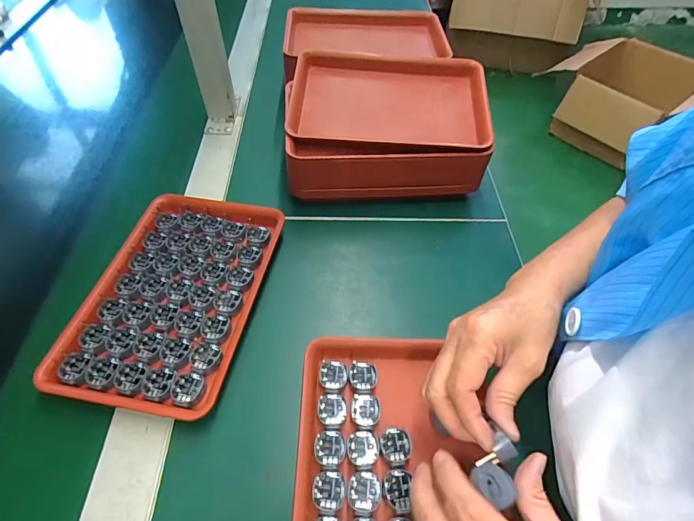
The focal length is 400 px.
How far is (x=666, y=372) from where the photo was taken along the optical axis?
217 millimetres

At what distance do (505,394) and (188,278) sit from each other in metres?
0.312

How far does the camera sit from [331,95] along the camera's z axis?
52.0 centimetres

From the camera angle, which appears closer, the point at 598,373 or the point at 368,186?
the point at 598,373

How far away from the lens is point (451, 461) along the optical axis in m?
0.256

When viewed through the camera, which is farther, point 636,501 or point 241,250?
point 241,250

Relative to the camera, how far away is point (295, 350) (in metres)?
0.382

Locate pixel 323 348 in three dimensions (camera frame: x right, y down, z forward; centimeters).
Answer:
(-2.1, 8.1, 36.8)

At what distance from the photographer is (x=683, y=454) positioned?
0.201m

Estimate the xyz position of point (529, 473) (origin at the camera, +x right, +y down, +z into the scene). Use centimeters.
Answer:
(12.1, 14.1, 26.6)

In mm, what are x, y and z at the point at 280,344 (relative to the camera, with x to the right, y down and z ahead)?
(-63, 80, 382)

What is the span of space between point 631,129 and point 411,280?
5.803 ft

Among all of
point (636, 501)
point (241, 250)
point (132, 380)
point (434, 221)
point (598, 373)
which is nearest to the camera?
point (636, 501)

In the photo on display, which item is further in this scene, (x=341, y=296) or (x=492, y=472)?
(x=341, y=296)

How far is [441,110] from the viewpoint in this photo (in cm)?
49.6

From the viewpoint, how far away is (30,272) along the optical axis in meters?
0.823

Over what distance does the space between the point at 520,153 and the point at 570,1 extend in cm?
75.5

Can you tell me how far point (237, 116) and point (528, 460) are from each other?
0.567 meters

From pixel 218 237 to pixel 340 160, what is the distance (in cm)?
15.9

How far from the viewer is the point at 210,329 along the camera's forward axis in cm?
37.6

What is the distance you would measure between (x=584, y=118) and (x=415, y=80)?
4.772ft

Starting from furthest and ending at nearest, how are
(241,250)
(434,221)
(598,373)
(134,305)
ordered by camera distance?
(434,221) → (241,250) → (134,305) → (598,373)

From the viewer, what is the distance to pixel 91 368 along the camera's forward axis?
34.9cm
